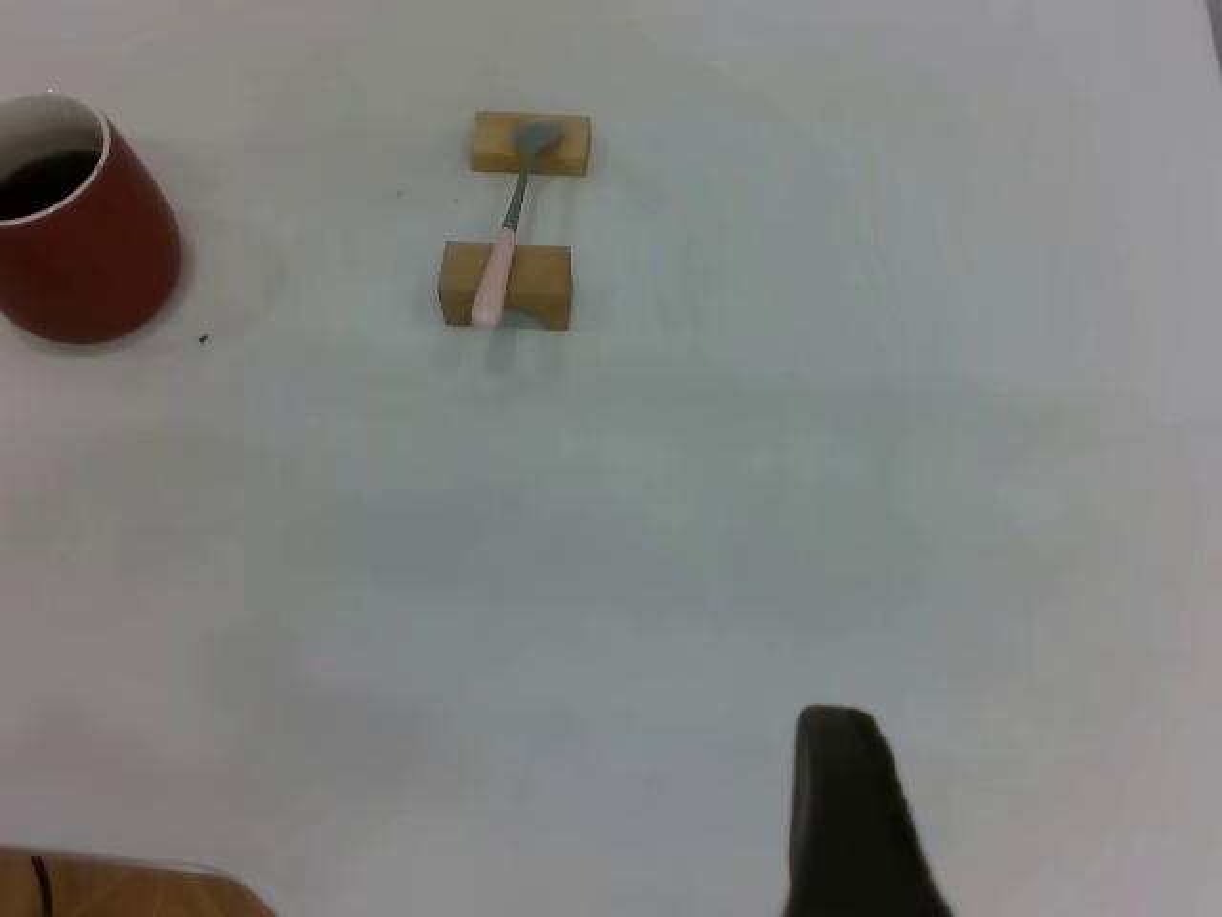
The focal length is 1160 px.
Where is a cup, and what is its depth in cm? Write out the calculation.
Location: (90, 243)
Endpoints: (90, 107), (90, 342)
Span in the image = 342 − 107 = 235 px
Physical span ≈ 10.7 cm
Distance from the camera = focal length × physical span ÷ span in the image = 1160 × 10.7 ÷ 235 = 52.8 cm
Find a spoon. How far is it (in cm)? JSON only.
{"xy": [531, 138], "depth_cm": 61.0}
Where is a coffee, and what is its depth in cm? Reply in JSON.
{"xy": [48, 180], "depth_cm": 54.1}
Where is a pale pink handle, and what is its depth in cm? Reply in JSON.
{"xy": [489, 297], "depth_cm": 52.9}
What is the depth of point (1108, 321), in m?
0.57
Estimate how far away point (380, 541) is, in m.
0.51
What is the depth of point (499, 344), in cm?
56.0
